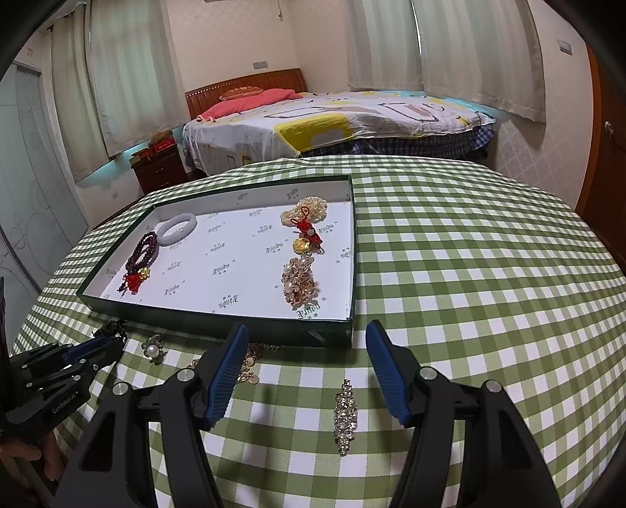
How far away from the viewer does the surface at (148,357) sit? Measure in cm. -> 15.9 centimetres
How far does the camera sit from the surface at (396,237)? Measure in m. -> 0.230 metres
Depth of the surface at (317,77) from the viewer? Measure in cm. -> 202.4 centimetres
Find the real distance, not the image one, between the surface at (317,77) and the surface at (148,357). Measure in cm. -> 287.6 centimetres
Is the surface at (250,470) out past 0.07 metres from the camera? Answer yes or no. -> yes
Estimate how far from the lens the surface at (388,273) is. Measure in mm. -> 197 millimetres
